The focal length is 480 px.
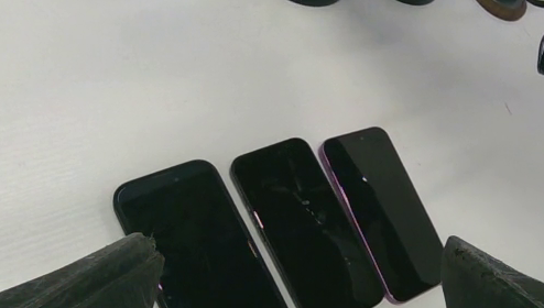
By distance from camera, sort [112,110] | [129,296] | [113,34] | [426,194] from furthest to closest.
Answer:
[426,194] → [113,34] → [112,110] → [129,296]

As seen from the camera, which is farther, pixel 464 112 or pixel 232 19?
pixel 464 112

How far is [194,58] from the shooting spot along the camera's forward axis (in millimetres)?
405

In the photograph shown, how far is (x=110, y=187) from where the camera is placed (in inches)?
13.14

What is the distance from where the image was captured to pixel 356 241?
36.9 cm

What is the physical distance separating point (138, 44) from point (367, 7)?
0.807 ft

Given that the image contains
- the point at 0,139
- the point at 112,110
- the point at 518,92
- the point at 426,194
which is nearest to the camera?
the point at 0,139

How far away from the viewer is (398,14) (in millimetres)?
522

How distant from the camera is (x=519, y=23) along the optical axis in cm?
59.6

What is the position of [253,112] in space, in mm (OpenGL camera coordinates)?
(-14, 33, -400)

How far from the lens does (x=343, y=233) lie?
368 millimetres

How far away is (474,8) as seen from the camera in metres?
0.577

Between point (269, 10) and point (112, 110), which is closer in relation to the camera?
point (112, 110)

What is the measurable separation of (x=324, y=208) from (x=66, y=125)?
19.5 cm

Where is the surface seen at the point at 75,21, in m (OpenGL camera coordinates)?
(-0.149, 0.100, -0.384)

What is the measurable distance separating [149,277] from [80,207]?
0.660ft

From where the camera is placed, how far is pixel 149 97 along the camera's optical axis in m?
0.375

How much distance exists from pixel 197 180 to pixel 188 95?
0.257 ft

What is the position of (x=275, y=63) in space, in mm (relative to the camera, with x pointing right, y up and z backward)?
(4, 80, -432)

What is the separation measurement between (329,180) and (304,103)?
0.075 metres

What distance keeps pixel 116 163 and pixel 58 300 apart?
0.844ft

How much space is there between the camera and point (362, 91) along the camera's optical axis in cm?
45.2

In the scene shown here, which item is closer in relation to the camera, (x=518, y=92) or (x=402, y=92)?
(x=402, y=92)
